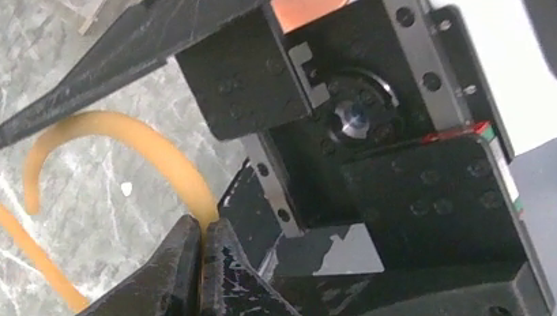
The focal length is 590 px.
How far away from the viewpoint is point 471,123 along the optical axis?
0.174 meters

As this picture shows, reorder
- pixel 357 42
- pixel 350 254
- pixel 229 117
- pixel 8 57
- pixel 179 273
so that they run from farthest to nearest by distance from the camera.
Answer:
pixel 350 254, pixel 8 57, pixel 229 117, pixel 357 42, pixel 179 273

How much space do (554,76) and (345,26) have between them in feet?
0.205

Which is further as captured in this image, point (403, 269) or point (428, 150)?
point (403, 269)

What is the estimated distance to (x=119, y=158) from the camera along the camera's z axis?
465 millimetres

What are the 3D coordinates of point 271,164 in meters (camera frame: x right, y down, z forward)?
(-0.003, 0.002, 0.222)

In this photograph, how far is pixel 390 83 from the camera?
188 millimetres

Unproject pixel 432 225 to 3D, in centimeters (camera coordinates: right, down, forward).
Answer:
(4.6, 2.0, 18.3)

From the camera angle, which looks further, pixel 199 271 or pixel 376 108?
pixel 376 108

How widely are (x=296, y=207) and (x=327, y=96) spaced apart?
1.98 inches

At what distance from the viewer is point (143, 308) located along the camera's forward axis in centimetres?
8.4

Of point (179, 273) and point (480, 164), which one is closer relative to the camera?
point (179, 273)

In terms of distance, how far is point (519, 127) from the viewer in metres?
0.174

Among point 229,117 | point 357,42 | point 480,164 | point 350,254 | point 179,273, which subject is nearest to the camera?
point 179,273

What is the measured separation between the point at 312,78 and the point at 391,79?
2.8 cm

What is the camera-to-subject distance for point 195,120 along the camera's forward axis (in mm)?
505

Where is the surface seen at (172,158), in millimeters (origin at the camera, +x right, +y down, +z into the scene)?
(-26, 0, 142)

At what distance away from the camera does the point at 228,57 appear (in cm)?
20.4

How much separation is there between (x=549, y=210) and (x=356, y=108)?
24.38 inches

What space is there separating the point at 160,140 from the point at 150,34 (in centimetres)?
3.3

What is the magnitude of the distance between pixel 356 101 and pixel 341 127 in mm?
13

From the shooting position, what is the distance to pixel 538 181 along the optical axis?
733mm

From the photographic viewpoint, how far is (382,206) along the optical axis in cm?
19.2
